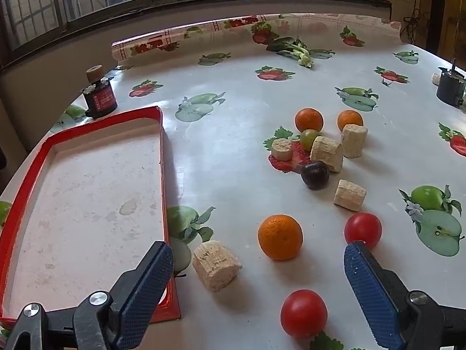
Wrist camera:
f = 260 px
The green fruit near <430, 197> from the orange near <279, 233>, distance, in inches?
7 inches

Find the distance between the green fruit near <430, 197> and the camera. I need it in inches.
10 inches

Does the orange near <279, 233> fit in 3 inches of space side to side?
yes

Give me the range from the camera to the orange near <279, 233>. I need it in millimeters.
191 millimeters

